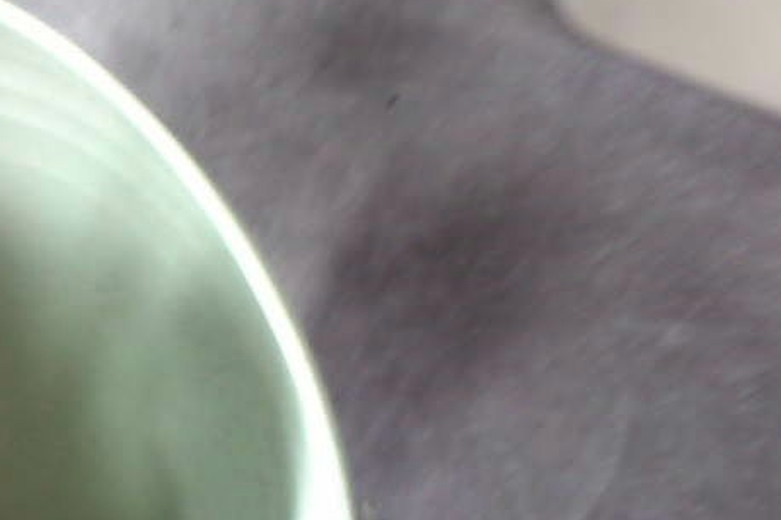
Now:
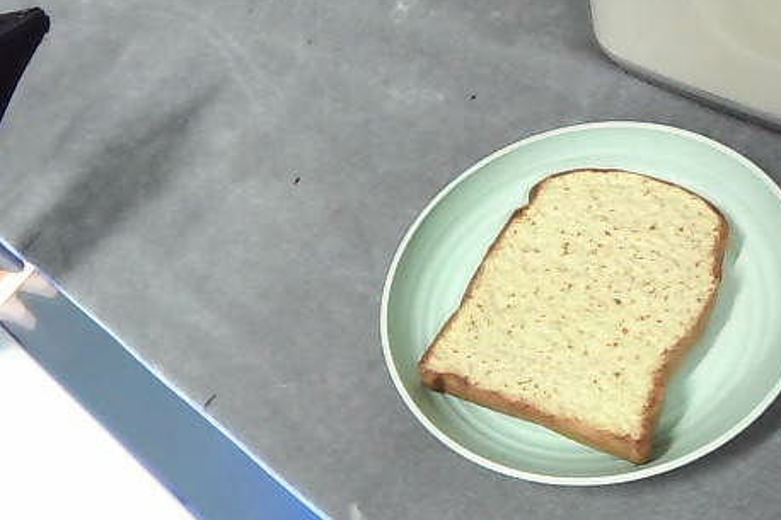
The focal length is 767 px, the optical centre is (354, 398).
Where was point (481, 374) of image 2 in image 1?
out of view
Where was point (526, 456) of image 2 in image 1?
out of view
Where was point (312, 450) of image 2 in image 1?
out of view
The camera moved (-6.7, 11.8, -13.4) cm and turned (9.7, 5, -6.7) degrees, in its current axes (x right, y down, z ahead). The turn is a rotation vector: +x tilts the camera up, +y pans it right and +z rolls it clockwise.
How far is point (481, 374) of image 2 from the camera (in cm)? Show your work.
In image 1: out of view, so can't triangulate
Estimated depth ≈ 36.8 cm
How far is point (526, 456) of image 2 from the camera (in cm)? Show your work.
In image 1: out of view, so can't triangulate
Estimated depth ≈ 35.9 cm
